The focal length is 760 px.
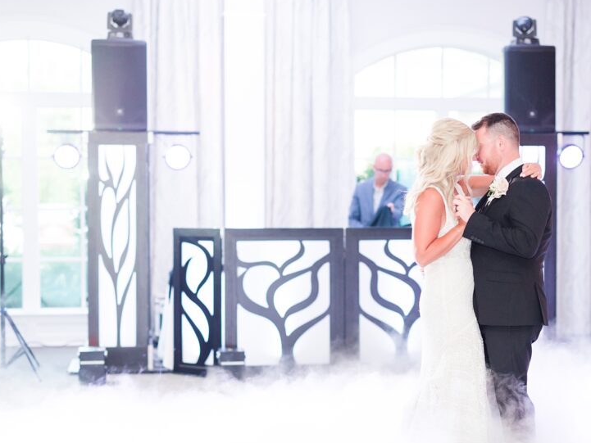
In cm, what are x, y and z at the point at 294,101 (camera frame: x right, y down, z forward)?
(-1, -105, 666)

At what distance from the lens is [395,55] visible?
6.99 metres

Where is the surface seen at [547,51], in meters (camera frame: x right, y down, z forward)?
(1.63, -1.10, 4.90)

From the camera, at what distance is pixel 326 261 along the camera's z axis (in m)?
5.08

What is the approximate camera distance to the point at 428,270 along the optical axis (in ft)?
9.56

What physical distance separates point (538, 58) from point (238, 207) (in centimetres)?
236

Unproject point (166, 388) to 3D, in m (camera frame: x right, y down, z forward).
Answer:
(-0.81, 1.05, 4.74)

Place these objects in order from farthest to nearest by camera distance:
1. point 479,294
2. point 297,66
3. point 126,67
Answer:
point 297,66
point 126,67
point 479,294

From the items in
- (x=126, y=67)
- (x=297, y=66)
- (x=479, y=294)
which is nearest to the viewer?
(x=479, y=294)

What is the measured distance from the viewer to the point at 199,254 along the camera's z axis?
511 centimetres

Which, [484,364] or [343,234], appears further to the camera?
[343,234]

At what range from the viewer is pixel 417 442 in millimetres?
2943

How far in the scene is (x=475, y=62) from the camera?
7.13 meters

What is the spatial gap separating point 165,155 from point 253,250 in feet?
2.77

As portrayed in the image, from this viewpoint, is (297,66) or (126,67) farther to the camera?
(297,66)

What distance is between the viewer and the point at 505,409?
289 centimetres

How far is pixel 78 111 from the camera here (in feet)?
21.7

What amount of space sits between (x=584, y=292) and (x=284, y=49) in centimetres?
348

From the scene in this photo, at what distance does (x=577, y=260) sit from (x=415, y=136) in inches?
73.2

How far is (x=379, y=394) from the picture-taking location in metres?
4.38

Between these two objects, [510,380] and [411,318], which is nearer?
[510,380]

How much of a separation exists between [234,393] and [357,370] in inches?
35.1

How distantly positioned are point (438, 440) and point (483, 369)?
0.33m
